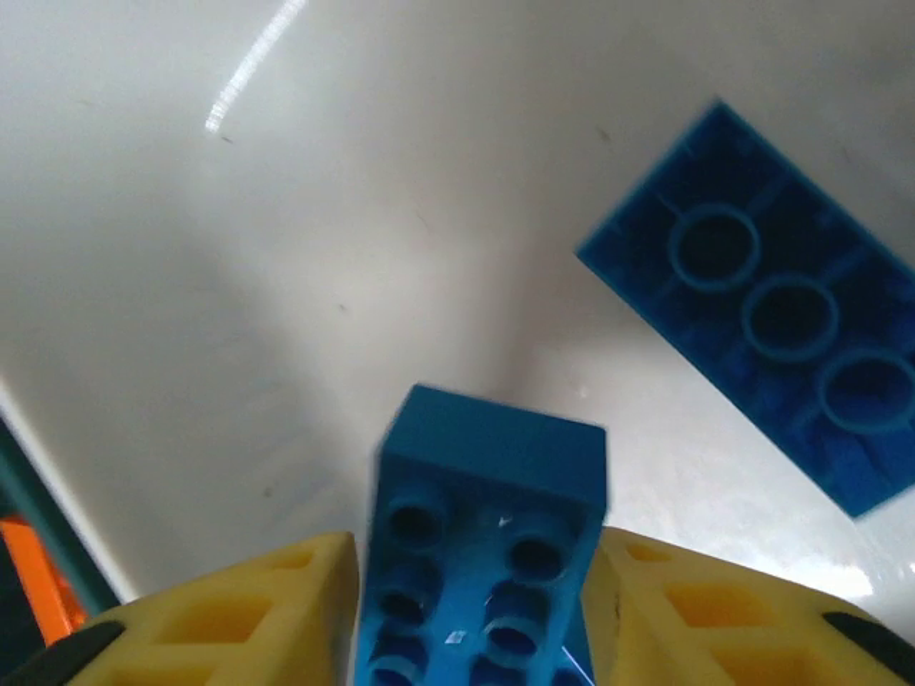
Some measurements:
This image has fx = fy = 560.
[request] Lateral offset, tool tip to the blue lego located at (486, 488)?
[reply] Right: 0.2 cm
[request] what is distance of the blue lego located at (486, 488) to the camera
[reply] About 7.2 cm
